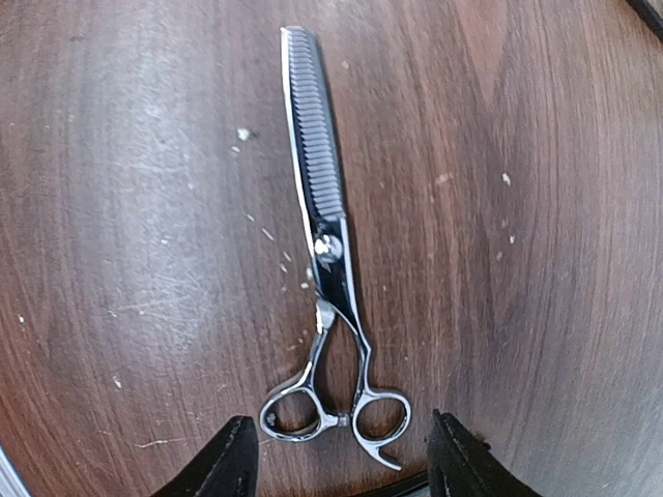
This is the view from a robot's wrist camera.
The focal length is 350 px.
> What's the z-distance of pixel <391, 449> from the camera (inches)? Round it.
5
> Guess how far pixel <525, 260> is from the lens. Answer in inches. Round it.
5
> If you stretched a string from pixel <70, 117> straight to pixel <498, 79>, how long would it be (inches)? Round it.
6
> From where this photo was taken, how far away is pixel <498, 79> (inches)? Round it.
4
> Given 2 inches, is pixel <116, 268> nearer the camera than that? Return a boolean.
false
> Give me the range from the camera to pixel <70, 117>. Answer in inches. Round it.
4
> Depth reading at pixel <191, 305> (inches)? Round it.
4
